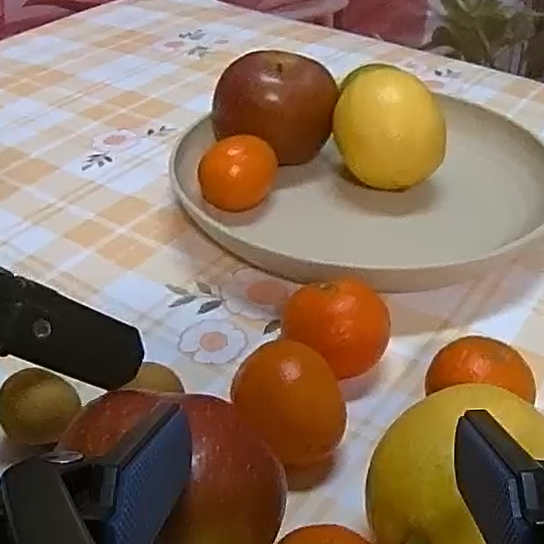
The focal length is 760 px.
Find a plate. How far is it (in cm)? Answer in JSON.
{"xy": [495, 193], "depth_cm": 38.7}
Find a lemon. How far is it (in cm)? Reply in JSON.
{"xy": [388, 116], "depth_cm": 35.9}
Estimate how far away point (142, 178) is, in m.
0.40
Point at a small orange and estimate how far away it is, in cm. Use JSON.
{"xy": [287, 393], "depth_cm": 23.3}
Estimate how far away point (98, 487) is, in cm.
9.8
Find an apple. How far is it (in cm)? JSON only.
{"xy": [282, 98], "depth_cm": 37.4}
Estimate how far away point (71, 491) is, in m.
0.10
